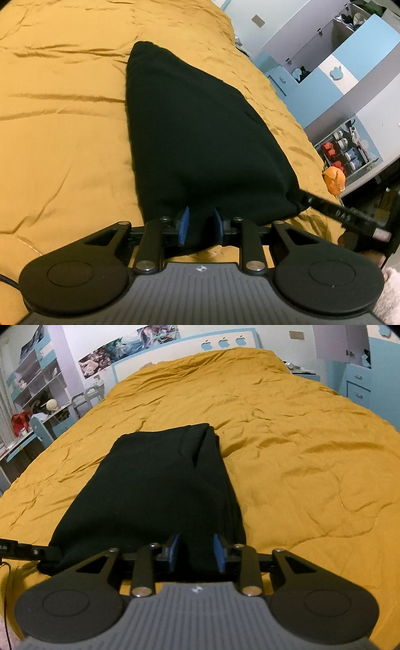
### If I'm looking through this camera, how far away is point column 57, row 466?
(1) 56.5 centimeters (2) 29.5 centimeters (3) 15.4 centimeters
1

### Is the bed near column 300, row 437 or is point column 250, row 390 the farther one from the camera?
(1) the bed near column 300, row 437 (2) point column 250, row 390
2

### Is point column 74, row 400 further back in the scene than point column 331, row 434?
(1) Yes (2) No
1

### Compute the depth of point column 52, row 475 in camera coordinates.
(1) 6.3 centimeters (2) 51.1 centimeters (3) 12.7 centimeters (4) 25.5 centimeters
2

### Depth of point column 55, row 467 from the viewer?
(1) 38.8 centimeters (2) 56.0 centimeters (3) 80.8 centimeters
2

### distance from camera to point column 235, row 429?
(1) 36.3 centimeters (2) 18.6 centimeters
1

### Can you measure point column 52, row 475 to the bed near column 300, row 437?
(1) 270.3 centimeters (2) 140.5 centimeters (3) 73.0 centimeters
3

